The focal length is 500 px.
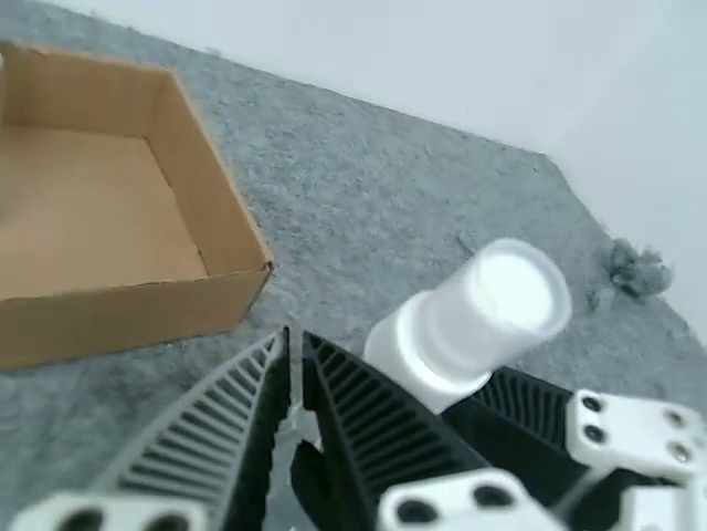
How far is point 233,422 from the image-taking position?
0.094m

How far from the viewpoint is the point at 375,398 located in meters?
0.103

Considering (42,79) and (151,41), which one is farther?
(151,41)

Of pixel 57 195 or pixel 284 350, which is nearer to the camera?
pixel 284 350

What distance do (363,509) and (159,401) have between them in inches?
7.91

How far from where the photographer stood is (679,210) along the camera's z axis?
2.129 ft

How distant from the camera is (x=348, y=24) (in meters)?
0.565

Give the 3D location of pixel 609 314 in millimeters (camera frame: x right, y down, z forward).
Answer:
(281, 45, 545)

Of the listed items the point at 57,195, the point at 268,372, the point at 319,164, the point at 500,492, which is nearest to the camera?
the point at 500,492

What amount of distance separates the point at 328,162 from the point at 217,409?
421 millimetres

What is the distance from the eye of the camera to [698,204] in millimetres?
633

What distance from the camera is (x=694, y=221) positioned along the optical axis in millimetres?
635

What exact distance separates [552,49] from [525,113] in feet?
0.318

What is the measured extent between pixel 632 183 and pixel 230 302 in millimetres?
647

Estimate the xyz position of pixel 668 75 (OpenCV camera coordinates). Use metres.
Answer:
(0.435, -0.270, 0.683)

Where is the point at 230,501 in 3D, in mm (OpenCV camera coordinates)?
(-19, 35, 77)

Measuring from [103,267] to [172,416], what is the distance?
9.31 inches

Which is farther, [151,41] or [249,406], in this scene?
[151,41]

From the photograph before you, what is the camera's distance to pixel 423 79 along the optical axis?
0.661m

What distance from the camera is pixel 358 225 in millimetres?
446

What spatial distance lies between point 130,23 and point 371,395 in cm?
51.3

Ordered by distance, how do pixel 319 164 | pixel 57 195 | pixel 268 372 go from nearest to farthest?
pixel 268 372
pixel 57 195
pixel 319 164

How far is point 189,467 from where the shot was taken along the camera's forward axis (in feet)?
0.270
